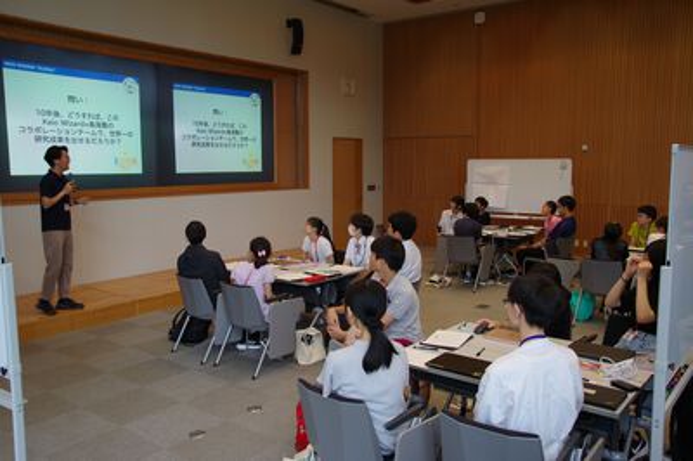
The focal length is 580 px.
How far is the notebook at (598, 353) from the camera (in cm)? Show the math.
Endpoints: (569, 345), (632, 357)
Actual size ≈ 35.5 cm
Size in pixels = √((632 - 569)² + (357 - 345)²) = 64 px
Depth = focal length × actual size / size in pixels = 580 × 35.5 / 64 = 321.7 cm
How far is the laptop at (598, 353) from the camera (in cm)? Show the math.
Endpoints: (569, 344), (632, 357)
Actual size ≈ 35.9 cm
Size in pixels = √((632 - 569)² + (357 - 344)²) = 64 px
Depth = focal length × actual size / size in pixels = 580 × 35.9 / 64 = 325.3 cm
